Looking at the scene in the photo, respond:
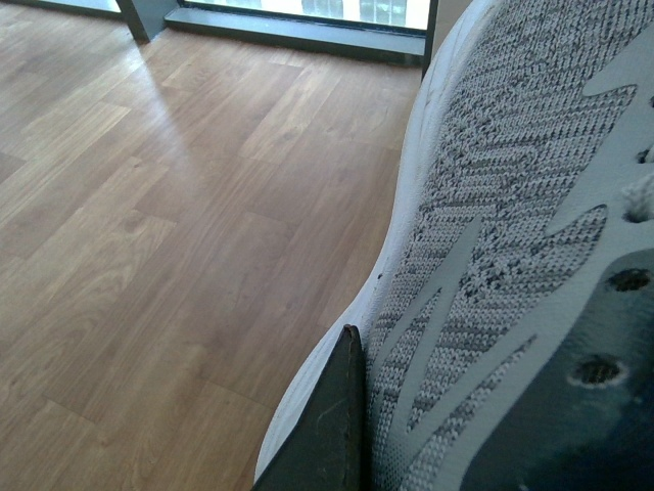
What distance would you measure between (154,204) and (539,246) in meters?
0.85

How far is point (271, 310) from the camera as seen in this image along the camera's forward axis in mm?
653

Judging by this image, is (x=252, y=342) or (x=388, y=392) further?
(x=252, y=342)

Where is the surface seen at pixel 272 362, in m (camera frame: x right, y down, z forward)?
(-0.079, 0.165, 0.602)

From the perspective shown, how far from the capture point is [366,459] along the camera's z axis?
0.07 metres

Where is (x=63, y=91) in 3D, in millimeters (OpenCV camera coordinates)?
(-725, -439, 1117)

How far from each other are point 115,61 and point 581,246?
55.83 inches

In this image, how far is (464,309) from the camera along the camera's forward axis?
7.2cm

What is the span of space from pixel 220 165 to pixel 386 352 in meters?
0.85

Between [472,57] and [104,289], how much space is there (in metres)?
0.74

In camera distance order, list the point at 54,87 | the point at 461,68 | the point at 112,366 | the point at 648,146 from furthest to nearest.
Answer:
the point at 54,87 > the point at 112,366 > the point at 461,68 > the point at 648,146

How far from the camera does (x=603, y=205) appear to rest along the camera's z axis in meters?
0.07

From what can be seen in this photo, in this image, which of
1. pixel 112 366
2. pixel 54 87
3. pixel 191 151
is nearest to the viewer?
pixel 112 366

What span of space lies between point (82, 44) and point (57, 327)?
1.04 m

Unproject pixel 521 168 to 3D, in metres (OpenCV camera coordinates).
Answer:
(0.040, -0.017, 0.083)

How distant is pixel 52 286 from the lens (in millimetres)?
727

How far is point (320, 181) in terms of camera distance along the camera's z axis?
81.1cm

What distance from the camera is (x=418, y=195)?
0.11m

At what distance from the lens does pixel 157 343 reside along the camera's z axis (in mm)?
640

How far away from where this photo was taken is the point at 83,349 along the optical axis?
646mm

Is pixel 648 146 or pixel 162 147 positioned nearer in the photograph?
pixel 648 146

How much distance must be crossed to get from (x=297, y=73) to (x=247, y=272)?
2.035 feet
